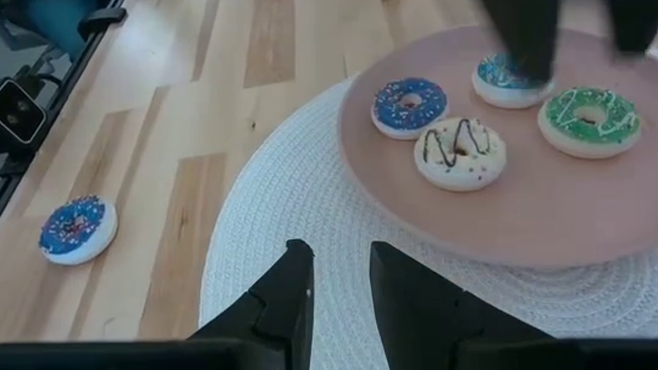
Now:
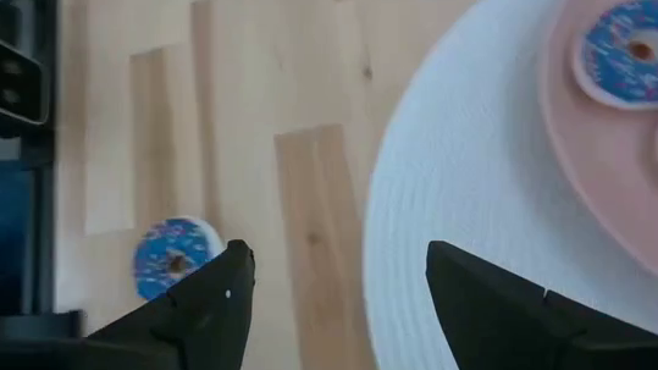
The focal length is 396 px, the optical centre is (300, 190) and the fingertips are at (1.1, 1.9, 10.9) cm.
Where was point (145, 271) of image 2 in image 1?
[51, 226]
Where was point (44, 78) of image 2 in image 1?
[44, 122]
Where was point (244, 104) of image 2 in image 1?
[167, 141]
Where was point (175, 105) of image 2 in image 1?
[122, 140]
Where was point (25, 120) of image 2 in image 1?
[16, 137]
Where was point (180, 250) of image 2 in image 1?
[83, 213]
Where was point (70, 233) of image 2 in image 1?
[12, 216]
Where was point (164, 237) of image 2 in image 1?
[75, 205]
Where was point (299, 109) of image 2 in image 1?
[201, 143]
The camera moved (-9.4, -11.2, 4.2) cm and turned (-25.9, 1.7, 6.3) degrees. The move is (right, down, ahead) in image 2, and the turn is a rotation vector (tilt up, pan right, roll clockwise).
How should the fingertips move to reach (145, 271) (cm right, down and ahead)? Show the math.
Same point in image 1: (51, 226)
Lens distortion: small
Corrected for the turn = (51, 226) rotated by (25.9, -1.7, -6.3) degrees = (17, 71)
Parallax in y = 71 - 271 = -200 px
Pixels from centre = 71 - 190 = -119 px
Depth = (focal length * move down - pixels from centre * move ahead) / parallax = (396 * (-11.2) - (-119) * 4.2) / (-200) = (-4435.2 - (-499.8)) / (-200) = -3935.4 / (-200) = 19.7 cm
Right of the camera = (x - centre x) * depth / focal length = (145 - 300) * 19.7 / 396 = -7.7 cm
Down from the camera = (y - centre y) * depth / focal length = (271 - 190) * 19.7 / 396 = 4.0 cm
Offset = (right, down, depth) - fingertips = (-7.7, 4.0, 19.7) - (1.1, 1.9, 10.9) = (-8.8, 2.1, 8.8) cm
Would closing now pinch that exact spot? no
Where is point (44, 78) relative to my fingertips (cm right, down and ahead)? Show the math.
Same point in image 1: (44, 122)
Lens distortion: small
Corrected for the turn = (44, 122) rotated by (25.9, -1.7, -6.3) degrees = (-43, -58)
Parallax in y = -58 - 78 = -136 px
Pixels from centre = -58 - 190 = -248 px
Depth = (focal length * move down - pixels from centre * move ahead) / parallax = (396 * (-11.2) - (-248) * 4.2) / (-136) = (-4435.2 - (-1041.6)) / (-136) = -3393.6 / (-136) = 25.0 cm
Right of the camera = (x - centre x) * depth / focal length = (44 - 300) * 25.0 / 396 = -16.2 cm
Down from the camera = (y - centre y) * depth / focal length = (78 - 190) * 25.0 / 396 = -7.1 cm
Offset = (right, down, depth) - fingertips = (-16.2, -7.1, 25.0) - (1.1, 1.9, 10.9) = (-17.3, -9.0, 14.1) cm
Would closing now pinch that exact spot? no
